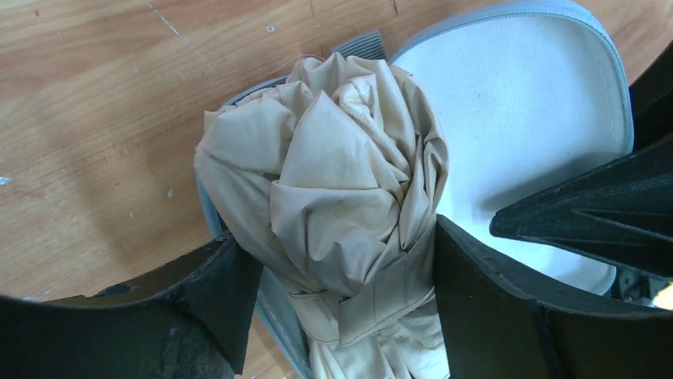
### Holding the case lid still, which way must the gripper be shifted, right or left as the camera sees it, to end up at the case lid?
Right

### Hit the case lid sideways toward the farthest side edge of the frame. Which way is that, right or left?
Left

